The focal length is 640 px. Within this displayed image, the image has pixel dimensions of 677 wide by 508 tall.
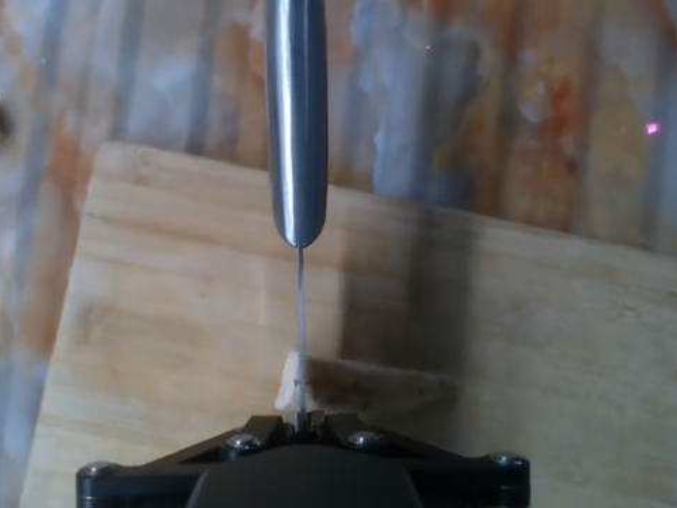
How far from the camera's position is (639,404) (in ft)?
1.045

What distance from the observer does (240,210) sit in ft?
1.021

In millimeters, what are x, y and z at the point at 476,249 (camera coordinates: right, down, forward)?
(68, -2, 317)

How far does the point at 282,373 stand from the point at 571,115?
0.201 m

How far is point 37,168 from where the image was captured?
0.323 metres

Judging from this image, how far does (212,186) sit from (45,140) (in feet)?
0.305

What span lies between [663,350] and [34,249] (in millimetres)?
318

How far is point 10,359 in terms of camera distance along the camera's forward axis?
0.318 m

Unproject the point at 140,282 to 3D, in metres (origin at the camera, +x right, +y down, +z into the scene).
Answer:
(-0.097, 0.014, 0.307)

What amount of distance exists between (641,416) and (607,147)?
0.137m

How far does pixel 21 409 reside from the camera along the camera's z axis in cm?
31.7

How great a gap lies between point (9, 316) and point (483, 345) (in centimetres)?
23.8

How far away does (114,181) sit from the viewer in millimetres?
308

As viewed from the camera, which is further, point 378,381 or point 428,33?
point 428,33

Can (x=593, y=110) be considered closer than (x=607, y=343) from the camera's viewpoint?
No

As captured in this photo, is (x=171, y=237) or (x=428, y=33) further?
(x=428, y=33)

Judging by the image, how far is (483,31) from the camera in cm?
33.8

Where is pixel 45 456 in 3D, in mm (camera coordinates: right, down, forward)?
(-140, 97, 302)

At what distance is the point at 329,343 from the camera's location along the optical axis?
31.1 cm

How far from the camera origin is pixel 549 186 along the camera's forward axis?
337 mm

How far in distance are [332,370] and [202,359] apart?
0.063 meters
